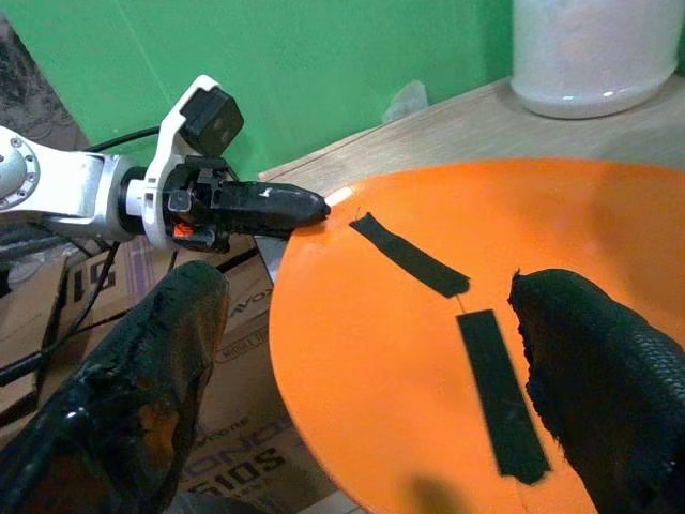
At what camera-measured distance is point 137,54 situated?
326mm

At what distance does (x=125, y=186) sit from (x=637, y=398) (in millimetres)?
303

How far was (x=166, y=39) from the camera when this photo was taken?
1.064 ft

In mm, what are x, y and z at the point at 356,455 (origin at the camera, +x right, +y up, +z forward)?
(6, -82, 172)

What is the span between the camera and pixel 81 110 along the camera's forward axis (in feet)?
1.12

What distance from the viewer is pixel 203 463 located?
673 mm

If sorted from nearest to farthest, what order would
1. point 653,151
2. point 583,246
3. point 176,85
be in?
point 583,246, point 653,151, point 176,85

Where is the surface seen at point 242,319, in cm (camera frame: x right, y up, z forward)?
(-12.2, -8.4, 53.0)

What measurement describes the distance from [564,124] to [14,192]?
0.39 m

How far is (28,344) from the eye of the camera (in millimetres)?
636

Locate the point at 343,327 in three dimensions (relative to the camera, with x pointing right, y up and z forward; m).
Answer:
(0.001, -0.040, 0.228)

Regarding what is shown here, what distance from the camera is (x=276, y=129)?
1.246 ft

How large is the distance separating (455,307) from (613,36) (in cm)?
22.2

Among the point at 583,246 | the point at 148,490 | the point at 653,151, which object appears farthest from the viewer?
the point at 653,151

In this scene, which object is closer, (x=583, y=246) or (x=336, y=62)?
(x=583, y=246)

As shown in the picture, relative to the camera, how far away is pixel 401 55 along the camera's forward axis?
1.204ft

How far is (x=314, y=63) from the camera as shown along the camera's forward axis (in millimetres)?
357

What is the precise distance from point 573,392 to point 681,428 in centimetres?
2.2

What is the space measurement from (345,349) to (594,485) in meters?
0.15

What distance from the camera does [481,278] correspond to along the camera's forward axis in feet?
0.76

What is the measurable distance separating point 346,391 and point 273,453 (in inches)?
22.14

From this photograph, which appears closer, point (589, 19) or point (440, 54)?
point (589, 19)
